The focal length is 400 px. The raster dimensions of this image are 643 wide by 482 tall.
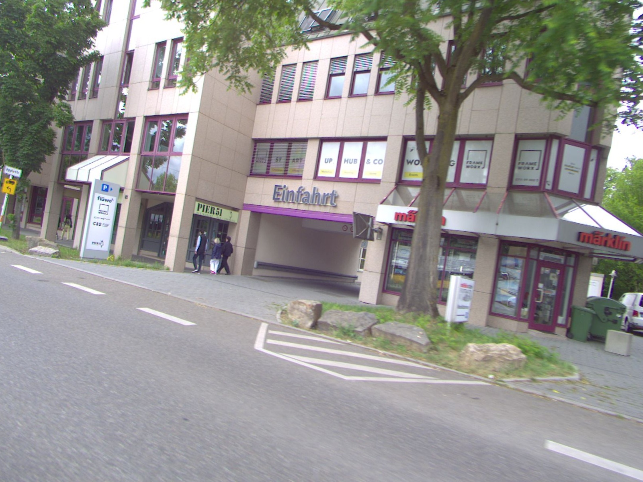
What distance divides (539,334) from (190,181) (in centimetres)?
1356

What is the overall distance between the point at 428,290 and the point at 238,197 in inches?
461

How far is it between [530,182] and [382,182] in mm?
4872

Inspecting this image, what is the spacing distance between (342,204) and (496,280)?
6242mm

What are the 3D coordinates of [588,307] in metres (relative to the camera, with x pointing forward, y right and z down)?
(13.30, 8.87, 2.13)

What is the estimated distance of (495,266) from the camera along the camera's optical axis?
12818mm

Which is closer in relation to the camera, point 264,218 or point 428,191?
point 428,191

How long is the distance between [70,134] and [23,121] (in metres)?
4.40

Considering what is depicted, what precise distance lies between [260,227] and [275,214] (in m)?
1.90

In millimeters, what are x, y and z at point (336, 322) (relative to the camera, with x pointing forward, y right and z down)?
(7846, 282, 1565)

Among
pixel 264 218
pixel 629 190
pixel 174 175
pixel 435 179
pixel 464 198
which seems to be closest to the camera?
pixel 435 179

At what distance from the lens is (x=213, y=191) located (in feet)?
56.1

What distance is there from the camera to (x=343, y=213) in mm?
15817

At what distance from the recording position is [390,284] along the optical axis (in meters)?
15.0

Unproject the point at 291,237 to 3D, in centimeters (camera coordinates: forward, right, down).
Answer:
(2141, -163, -15)

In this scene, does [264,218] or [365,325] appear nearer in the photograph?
[365,325]

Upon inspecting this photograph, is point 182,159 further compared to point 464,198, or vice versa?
point 182,159

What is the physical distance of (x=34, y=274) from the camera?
32.7ft

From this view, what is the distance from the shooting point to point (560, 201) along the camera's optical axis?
12.3 m

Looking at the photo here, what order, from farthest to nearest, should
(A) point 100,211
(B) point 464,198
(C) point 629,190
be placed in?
(C) point 629,190, (A) point 100,211, (B) point 464,198

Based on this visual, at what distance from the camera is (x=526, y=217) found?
11227 mm

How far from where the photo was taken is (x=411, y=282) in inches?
361

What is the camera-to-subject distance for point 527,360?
22.6 ft
